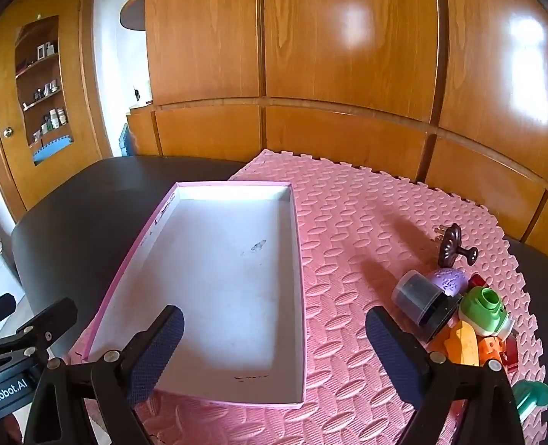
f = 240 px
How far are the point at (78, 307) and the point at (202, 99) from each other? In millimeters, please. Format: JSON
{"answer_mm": 546}

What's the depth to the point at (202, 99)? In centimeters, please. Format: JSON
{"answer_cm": 53.8}

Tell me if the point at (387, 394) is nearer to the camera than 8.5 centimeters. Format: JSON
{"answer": false}

